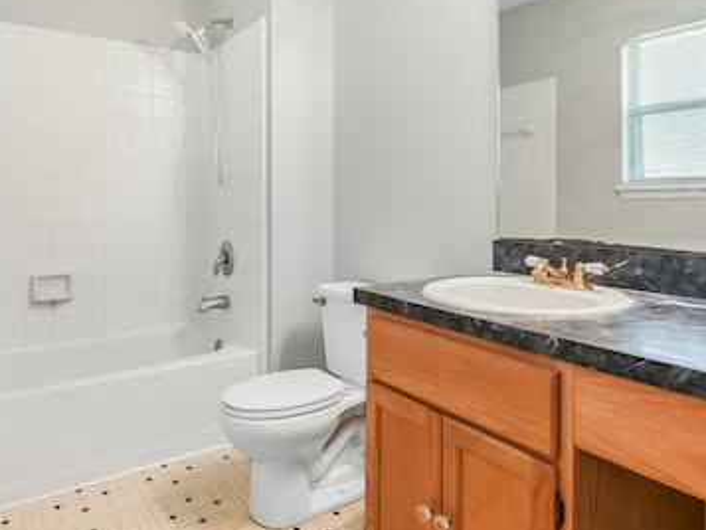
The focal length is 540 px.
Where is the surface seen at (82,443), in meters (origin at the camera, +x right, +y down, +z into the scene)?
(-1.00, 0.65, 2.08)

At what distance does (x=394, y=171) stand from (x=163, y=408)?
4.35ft

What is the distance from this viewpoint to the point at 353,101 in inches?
89.4

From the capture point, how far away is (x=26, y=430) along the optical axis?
1978 millimetres

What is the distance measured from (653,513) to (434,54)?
1.46 m

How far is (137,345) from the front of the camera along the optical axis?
109 inches

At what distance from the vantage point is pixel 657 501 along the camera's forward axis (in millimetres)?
1095

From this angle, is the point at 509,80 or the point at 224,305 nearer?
the point at 509,80

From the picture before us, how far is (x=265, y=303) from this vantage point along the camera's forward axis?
2381mm

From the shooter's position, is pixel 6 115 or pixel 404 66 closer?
pixel 404 66

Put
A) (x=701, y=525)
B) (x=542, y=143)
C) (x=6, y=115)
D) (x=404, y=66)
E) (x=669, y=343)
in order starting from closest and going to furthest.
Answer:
(x=669, y=343), (x=701, y=525), (x=542, y=143), (x=404, y=66), (x=6, y=115)

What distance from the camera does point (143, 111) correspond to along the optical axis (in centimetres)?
273

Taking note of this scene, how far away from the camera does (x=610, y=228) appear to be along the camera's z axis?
55.0 inches

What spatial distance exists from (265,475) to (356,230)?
1.01 metres

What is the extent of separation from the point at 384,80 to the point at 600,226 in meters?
1.06

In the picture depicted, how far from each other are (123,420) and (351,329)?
0.95 metres

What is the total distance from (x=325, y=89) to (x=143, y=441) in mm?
1654

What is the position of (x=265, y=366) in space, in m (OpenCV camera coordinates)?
(-0.38, 0.43, 2.42)

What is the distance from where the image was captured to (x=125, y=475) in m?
2.16

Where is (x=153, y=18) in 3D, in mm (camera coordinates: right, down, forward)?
(-1045, -1293, 2686)

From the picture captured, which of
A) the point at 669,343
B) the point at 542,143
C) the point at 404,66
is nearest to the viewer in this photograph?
the point at 669,343

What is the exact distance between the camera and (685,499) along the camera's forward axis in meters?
1.18

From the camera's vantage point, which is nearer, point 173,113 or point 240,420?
point 240,420
